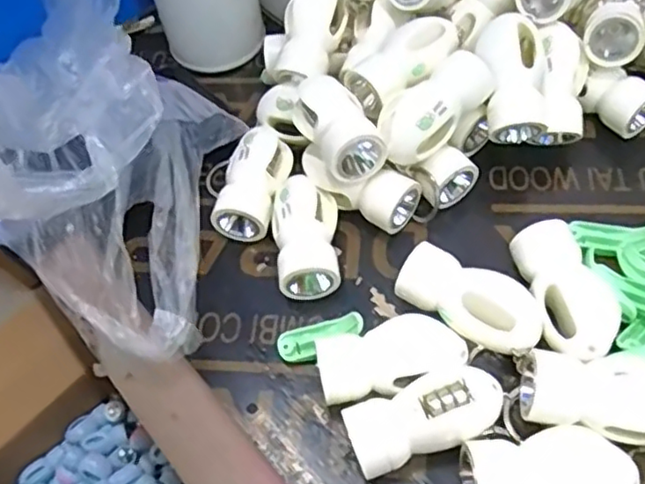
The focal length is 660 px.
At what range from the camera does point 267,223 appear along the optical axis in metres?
0.346

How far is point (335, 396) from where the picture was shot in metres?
0.287

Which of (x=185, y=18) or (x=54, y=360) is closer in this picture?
(x=185, y=18)

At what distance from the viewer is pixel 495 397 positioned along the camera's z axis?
27.9 centimetres

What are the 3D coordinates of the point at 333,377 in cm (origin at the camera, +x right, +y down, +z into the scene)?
(0.5, 5.9, 28.7)

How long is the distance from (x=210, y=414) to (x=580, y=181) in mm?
230

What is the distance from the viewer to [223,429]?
0.960 ft

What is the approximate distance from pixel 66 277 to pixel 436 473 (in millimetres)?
189

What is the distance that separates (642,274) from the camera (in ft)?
1.039

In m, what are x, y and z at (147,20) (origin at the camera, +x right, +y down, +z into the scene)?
(-0.124, -0.156, 0.465)

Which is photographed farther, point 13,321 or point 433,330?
point 13,321

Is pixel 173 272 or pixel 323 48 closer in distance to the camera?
pixel 173 272

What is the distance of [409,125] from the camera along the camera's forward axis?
0.324 meters

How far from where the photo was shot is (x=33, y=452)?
91.0 cm

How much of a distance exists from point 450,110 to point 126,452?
2.490 ft

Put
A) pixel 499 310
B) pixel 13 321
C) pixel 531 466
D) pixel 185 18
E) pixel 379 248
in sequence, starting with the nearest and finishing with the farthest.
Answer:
pixel 531 466 < pixel 499 310 < pixel 379 248 < pixel 185 18 < pixel 13 321

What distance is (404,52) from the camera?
1.132ft

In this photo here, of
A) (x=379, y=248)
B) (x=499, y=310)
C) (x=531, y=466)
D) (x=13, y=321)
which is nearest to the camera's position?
(x=531, y=466)

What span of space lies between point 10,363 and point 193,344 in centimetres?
68.1

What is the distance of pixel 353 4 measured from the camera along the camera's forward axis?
1.251ft

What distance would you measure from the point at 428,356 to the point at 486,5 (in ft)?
0.675

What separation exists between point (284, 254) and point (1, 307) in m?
1.017

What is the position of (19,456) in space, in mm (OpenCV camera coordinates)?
(-412, 292, 897)
